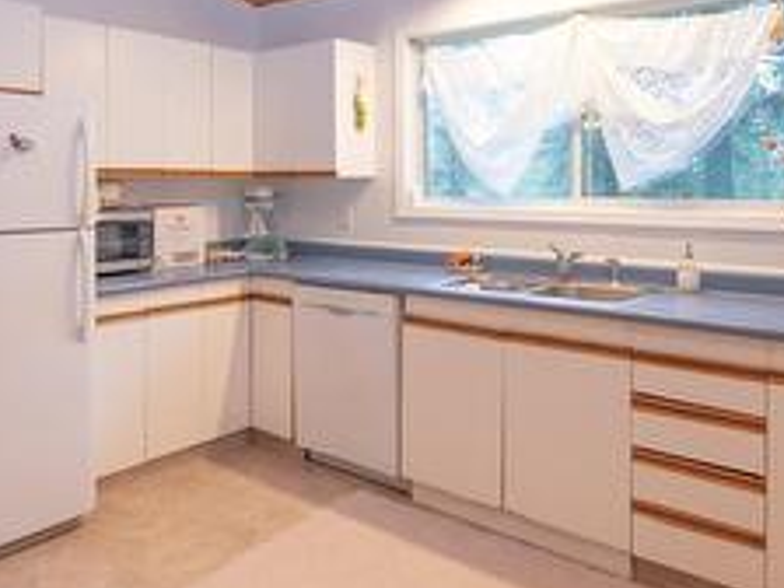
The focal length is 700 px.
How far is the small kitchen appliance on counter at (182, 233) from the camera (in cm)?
350.0
